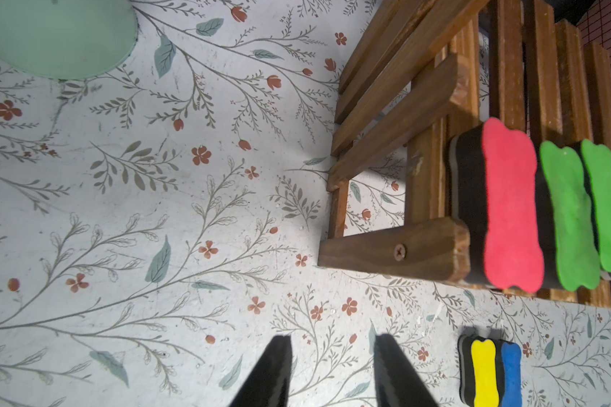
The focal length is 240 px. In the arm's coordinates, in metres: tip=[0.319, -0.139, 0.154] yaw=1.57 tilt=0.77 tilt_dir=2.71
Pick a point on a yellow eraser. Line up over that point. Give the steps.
Yellow eraser: pixel (482, 347)
Going straight down, the gripper lands at: (272, 301)
Error right in the image: about 0.238 m
Error up in the image: about -0.058 m
Image right, in the arm's axes = (cos(yaw), sin(yaw)) = (cos(1.57), sin(1.57)) = (0.001, 1.000)
Image up, in the arm's axes = (-sin(yaw), cos(yaw)) = (-1.000, 0.001)
Move = error right * image right + error up * image up = 0.238 * (0.001, 1.000) + (-0.058) * (-1.000, 0.001) = (0.058, 0.238) m
Goal = tip + move = (0.319, -0.139) + (0.058, 0.238) = (0.377, 0.099) m
Distance to move = sqrt(0.058^2 + 0.238^2) = 0.245 m
Lined up already (within 0.02 m)? 0.245 >= 0.02, so no
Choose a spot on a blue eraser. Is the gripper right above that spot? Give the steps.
Blue eraser: pixel (511, 353)
Going straight down, the gripper lands at: (272, 301)
Error right in the image: about 0.283 m
Error up in the image: about -0.069 m
Image right, in the arm's axes = (cos(yaw), sin(yaw)) = (cos(1.57), sin(1.57)) = (0.001, 1.000)
Image up, in the arm's axes = (-sin(yaw), cos(yaw)) = (-1.000, 0.001)
Move = error right * image right + error up * image up = 0.283 * (0.001, 1.000) + (-0.069) * (-1.000, 0.001) = (0.069, 0.283) m
Goal = tip + move = (0.319, -0.139) + (0.069, 0.283) = (0.388, 0.144) m
Distance to move = sqrt(0.069^2 + 0.283^2) = 0.291 m
Lined up (within 0.02 m)? 0.291 >= 0.02, so no
